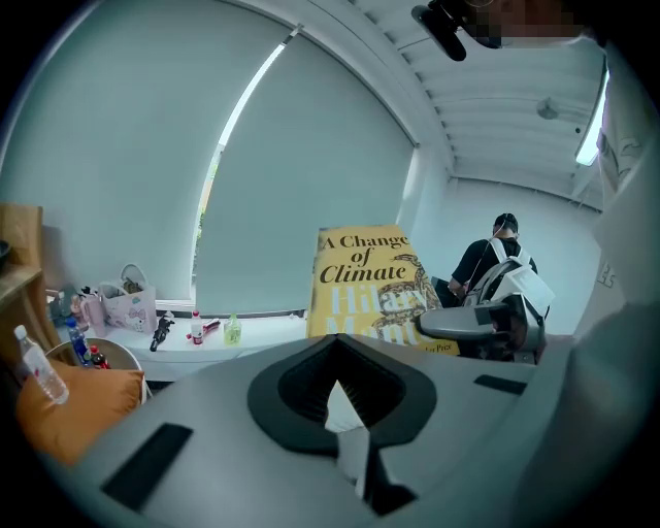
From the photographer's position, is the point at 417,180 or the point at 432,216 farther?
the point at 432,216

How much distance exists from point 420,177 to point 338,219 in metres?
1.10

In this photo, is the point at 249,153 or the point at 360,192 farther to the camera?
the point at 360,192

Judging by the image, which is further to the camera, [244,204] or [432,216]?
[432,216]

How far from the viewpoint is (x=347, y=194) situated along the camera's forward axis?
1.01 metres

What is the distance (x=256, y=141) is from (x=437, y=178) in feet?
6.47

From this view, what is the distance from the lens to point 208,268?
0.71 metres

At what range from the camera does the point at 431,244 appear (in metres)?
1.90

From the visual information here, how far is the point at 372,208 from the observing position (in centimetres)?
118.6

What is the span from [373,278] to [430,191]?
6.304 feet

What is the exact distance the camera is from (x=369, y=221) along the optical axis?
1213 mm

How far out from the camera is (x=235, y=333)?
0.70m

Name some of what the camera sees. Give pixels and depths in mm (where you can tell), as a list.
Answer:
- backpack [505, 273]
- book [366, 284]: 204 mm
- white ledge [258, 332]: 794 mm
- window blind [299, 175]

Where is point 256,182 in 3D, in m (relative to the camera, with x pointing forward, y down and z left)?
(0.698, -0.402, 0.391)

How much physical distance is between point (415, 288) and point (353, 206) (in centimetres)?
98.2

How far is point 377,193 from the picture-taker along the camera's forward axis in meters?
1.16

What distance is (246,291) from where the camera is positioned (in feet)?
2.84

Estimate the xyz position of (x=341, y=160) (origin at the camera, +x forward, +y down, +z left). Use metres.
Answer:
(0.903, -0.649, -0.059)
